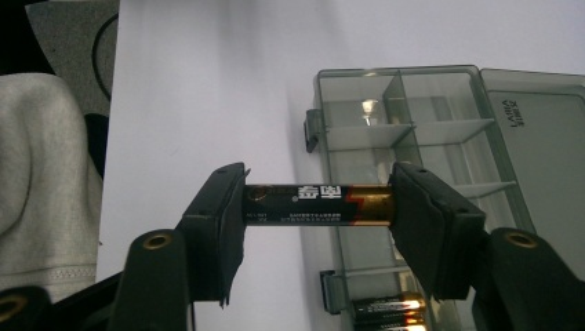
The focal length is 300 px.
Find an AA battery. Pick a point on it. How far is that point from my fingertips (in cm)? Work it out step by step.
Where the fingertips would meet: at (315, 183), depth ≈ 11.2 cm
AA battery: at (279, 204), depth ≈ 9.2 cm
Forward = object depth − fingertip depth = 9.2 − 11.2 = -2.0 cm
Right of the fingertips ≈ -1.3 cm
Down from the fingertips ≈ 0.5 cm
Distance = √(forward² + right² + down²) = √((-2.0)² + (-1.3)² + 0.5²) = 2.4 cm
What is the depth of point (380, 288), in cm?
21.6
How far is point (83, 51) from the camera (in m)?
1.022
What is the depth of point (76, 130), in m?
0.282
